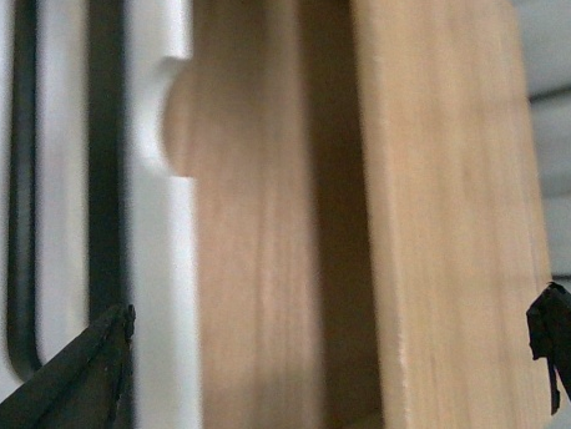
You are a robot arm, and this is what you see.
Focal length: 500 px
How do pixel [414, 361] and pixel [183, 40] compare, which is closer to the camera? Format: JSON
Answer: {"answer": "pixel [183, 40]"}
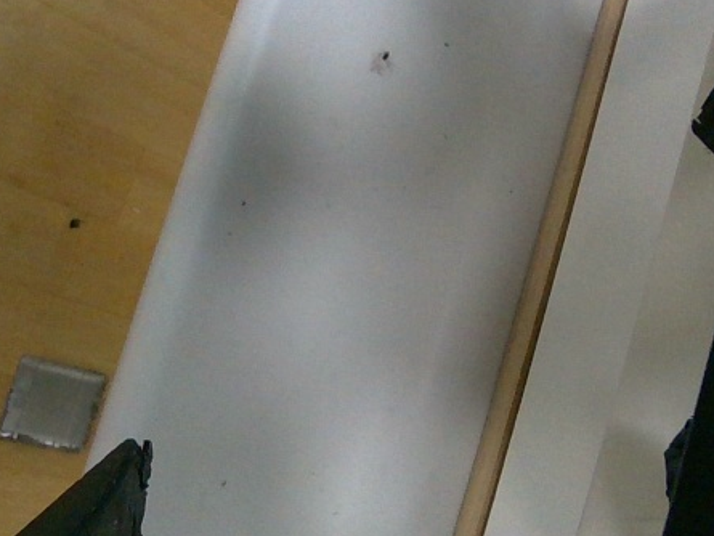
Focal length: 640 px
How do pixel [206, 517] and pixel [544, 140] compare, which is closer to the camera? Format: JSON
Answer: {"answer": "pixel [206, 517]"}
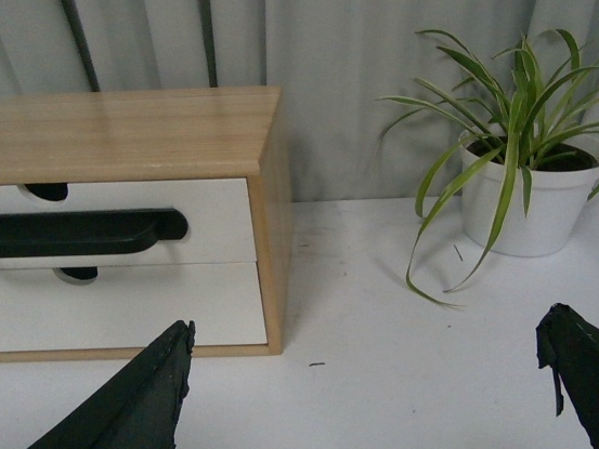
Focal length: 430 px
How do pixel [303, 367] and pixel [442, 444] compare, which is closer to the camera? Format: JSON
Answer: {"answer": "pixel [442, 444]"}
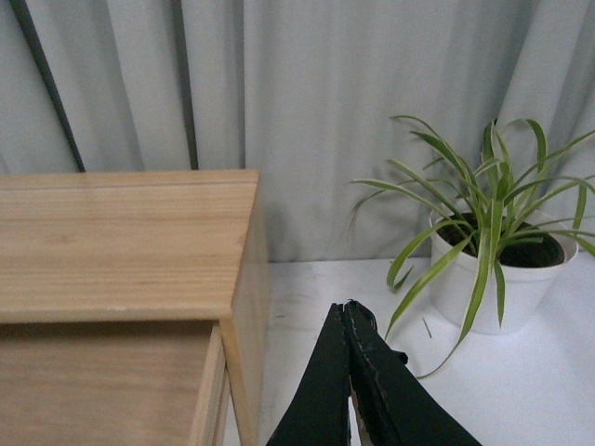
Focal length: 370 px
How do pixel [123, 24] and pixel [165, 380] compare, which is closer to the camera? Format: JSON
Answer: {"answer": "pixel [165, 380]"}
